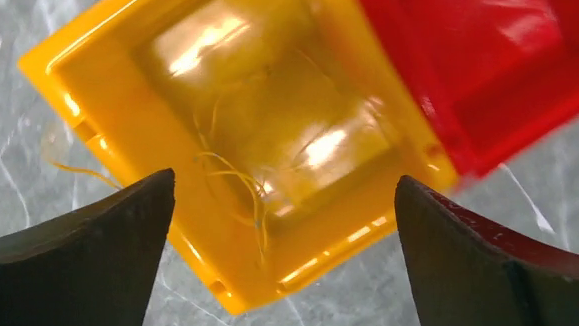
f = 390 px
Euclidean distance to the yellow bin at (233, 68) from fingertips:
100 millimeters
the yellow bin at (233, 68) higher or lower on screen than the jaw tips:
higher
